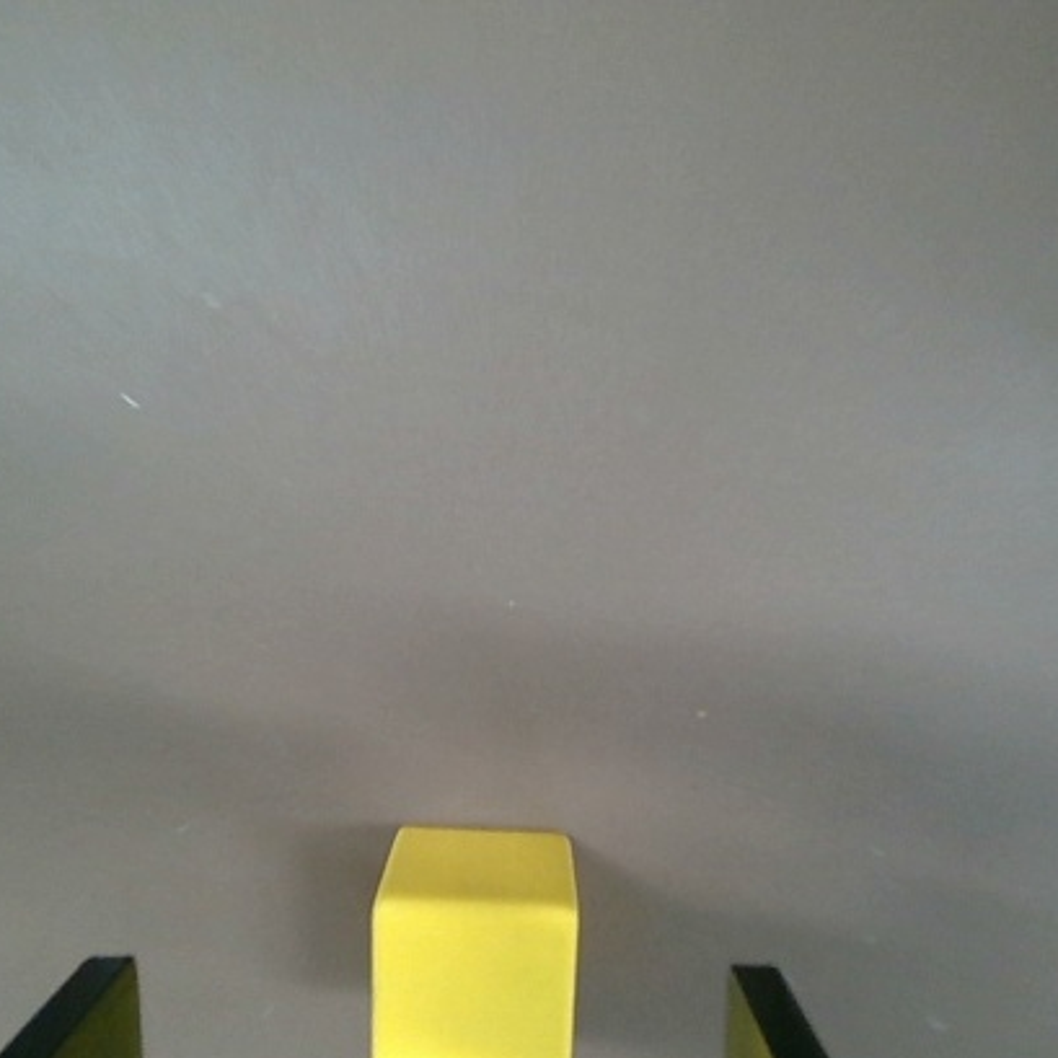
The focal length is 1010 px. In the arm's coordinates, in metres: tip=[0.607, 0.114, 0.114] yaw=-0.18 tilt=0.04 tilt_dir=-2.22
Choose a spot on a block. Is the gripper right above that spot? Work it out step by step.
Block: pixel (477, 904)
Where the gripper would land: (471, 782)
Error right in the image ≈ 0.003 m
Error up in the image ≈ -0.014 m
Image right, in the arm's axes = (cos(yaw), sin(yaw)) = (cos(-0.18), sin(-0.18)) = (0.984, -0.179)
Image up, in the arm's axes = (-sin(yaw), cos(yaw)) = (0.179, 0.984)
Move = error right * image right + error up * image up = 0.003 * (0.984, -0.179) + (-0.014) * (0.179, 0.984) = (0.000, -0.014) m
New position = tip + move = (0.607, 0.114) + (0.000, -0.014) = (0.607, 0.100) m
Length of the move = sqrt(0.000^2 + (-0.014)^2) = 0.014 m
Lined up (within 0.02 m)? 0.014 < 0.02, so yes
